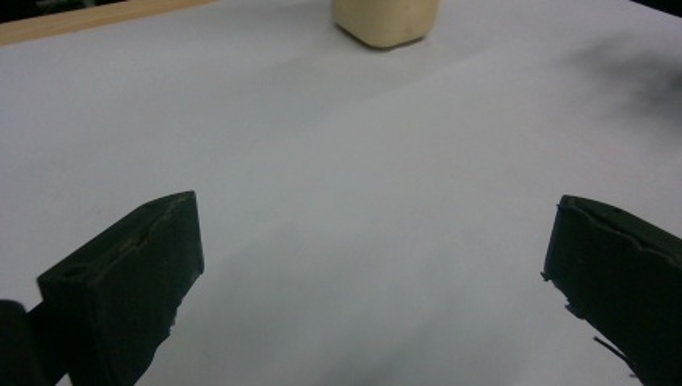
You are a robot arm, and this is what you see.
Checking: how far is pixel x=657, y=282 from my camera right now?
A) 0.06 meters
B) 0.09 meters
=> A
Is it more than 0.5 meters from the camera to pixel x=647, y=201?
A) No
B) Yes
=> A
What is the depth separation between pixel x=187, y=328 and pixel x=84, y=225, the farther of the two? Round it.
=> 0.03 meters
